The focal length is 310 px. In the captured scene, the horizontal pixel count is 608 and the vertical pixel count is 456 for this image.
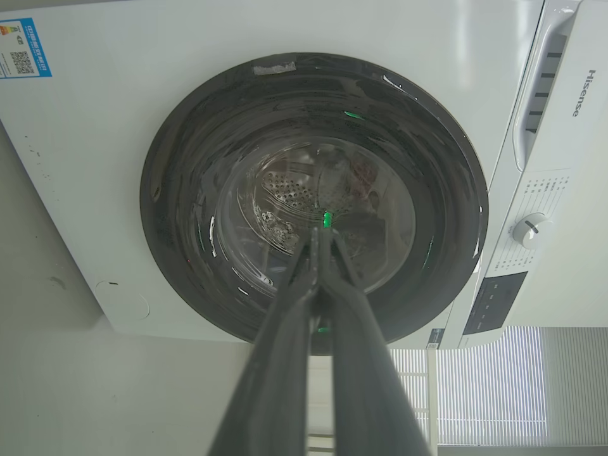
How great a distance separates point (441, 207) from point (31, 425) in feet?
2.500

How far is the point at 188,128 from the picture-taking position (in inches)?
15.24

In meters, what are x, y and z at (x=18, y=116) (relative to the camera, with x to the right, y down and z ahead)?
(-0.414, -0.162, 0.451)

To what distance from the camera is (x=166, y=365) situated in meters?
0.961

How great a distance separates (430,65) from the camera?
1.090 feet

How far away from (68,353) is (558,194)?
2.978ft

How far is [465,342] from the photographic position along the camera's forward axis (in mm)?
677

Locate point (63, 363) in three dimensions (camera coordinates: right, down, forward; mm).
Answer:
(-459, 259, 609)

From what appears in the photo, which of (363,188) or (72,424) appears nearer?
(363,188)

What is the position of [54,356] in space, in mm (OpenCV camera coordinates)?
(-462, 238, 592)

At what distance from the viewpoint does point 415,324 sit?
50.6 cm

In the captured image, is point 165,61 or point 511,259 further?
point 511,259

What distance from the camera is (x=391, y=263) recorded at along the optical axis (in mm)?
505

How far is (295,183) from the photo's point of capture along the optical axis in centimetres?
49.7

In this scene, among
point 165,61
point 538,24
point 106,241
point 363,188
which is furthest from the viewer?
point 106,241

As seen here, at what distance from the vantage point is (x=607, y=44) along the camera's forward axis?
0.306 m

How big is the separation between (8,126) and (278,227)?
1.416ft

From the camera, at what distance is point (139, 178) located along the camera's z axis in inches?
18.73

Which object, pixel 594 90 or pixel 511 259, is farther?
pixel 511 259

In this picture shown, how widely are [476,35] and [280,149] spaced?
0.880 feet

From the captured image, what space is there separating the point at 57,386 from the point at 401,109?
76.2 centimetres

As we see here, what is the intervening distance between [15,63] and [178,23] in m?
0.246

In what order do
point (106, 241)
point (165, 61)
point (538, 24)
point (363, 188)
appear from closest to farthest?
point (538, 24)
point (165, 61)
point (363, 188)
point (106, 241)
